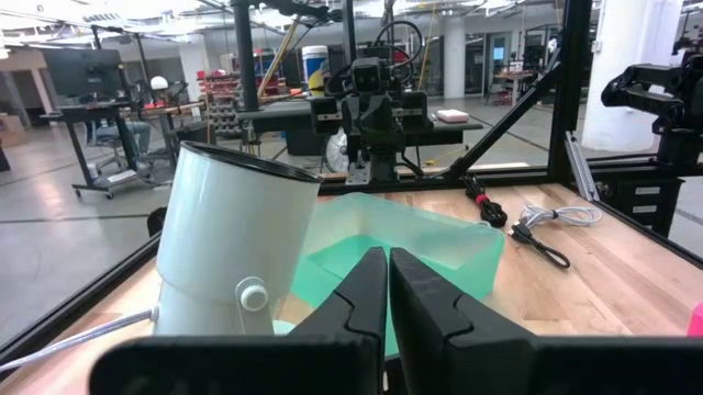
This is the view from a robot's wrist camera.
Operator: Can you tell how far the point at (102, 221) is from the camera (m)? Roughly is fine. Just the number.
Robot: 2.66
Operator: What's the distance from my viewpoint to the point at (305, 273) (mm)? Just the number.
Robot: 379
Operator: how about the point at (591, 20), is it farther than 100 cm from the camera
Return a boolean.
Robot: false
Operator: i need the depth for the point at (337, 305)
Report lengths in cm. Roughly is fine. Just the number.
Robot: 7
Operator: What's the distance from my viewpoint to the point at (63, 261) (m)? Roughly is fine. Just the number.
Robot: 2.13
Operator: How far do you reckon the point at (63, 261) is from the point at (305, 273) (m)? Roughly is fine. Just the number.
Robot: 2.46
